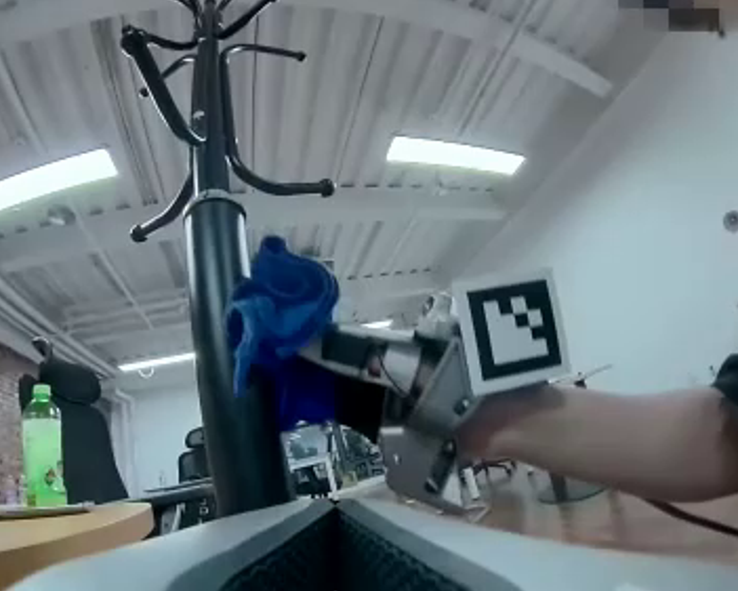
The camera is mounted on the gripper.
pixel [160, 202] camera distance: 229.7 centimetres.
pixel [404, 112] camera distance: 242.4 centimetres.
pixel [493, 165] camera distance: 231.6 centimetres.
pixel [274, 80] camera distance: 187.7 centimetres.
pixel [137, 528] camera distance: 18.9 centimetres.
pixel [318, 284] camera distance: 19.0 centimetres.
